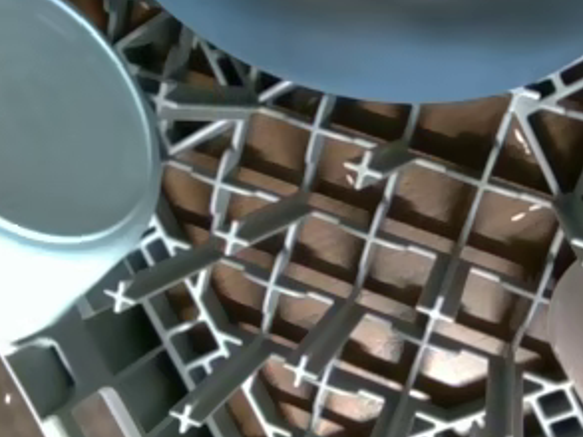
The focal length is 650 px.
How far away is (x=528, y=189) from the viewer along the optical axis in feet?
0.89

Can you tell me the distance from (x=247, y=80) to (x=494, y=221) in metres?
0.13

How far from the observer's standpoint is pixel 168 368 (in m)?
0.33

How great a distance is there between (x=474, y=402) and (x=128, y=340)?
170 millimetres

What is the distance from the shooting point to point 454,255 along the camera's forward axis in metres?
0.28

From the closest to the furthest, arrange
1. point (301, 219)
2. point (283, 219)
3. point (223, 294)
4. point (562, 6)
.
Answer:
point (562, 6) → point (283, 219) → point (301, 219) → point (223, 294)

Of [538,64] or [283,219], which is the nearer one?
[538,64]

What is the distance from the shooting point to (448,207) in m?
0.29

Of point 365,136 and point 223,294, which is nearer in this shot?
point 365,136

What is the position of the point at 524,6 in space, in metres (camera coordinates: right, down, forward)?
(0.060, -0.054, 0.166)

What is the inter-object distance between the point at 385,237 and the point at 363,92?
0.11 m

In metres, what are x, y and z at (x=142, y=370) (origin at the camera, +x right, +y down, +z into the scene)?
(-0.072, 0.075, 0.316)

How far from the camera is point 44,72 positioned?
0.18 m

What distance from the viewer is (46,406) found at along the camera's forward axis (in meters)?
0.26

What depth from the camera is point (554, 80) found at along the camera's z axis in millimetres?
255

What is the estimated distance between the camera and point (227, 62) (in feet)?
1.00

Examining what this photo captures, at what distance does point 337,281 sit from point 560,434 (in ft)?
0.41

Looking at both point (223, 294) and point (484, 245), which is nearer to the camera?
point (484, 245)

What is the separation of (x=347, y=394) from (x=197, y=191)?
0.12 metres

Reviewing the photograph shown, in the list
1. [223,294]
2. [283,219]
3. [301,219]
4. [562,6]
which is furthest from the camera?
[223,294]

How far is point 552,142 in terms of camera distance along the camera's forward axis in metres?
0.27

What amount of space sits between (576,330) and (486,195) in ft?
0.26

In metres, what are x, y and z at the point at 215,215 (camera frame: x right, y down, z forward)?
(-0.035, -0.001, 0.313)
